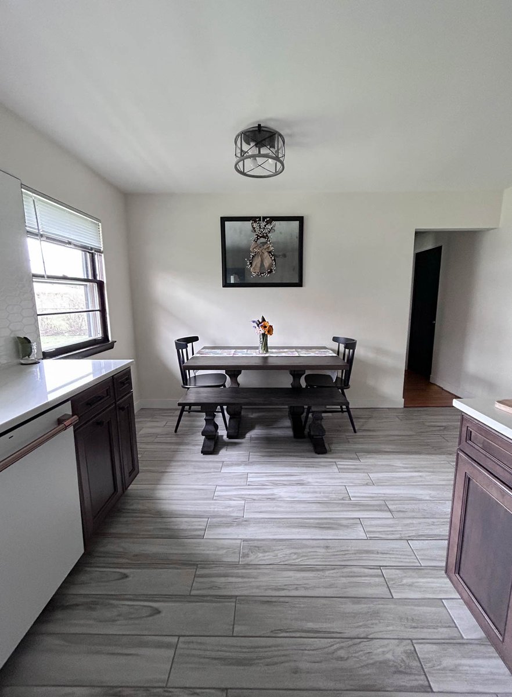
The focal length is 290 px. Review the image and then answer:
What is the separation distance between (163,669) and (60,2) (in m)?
2.66

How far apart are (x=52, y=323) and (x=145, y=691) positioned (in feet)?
7.62

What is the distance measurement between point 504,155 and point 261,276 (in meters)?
2.42

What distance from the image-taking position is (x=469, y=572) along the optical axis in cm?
125

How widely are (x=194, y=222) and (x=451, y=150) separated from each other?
2.55m

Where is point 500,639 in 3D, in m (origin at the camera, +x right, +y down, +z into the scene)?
(0.90, 1.07, 1.07)

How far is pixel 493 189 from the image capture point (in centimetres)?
326

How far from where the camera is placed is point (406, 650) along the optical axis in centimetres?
114

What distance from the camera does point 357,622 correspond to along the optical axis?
1238mm

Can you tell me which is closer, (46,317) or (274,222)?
(46,317)

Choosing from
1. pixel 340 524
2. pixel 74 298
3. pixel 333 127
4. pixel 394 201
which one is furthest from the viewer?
pixel 394 201

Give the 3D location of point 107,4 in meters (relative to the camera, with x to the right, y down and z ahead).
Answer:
(-0.61, -1.42, 1.21)

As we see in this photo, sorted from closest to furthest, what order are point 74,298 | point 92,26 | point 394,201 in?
point 92,26
point 74,298
point 394,201

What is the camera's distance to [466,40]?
139 centimetres

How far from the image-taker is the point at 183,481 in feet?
7.25

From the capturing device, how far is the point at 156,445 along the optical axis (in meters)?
2.74

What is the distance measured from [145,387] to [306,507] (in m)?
2.56

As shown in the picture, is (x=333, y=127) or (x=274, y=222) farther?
(x=274, y=222)

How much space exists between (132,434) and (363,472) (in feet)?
5.83

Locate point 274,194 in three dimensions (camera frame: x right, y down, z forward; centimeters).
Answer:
(21, -176, 335)

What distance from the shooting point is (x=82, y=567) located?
1.50 meters

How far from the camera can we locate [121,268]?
131 inches

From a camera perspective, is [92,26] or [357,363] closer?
[92,26]
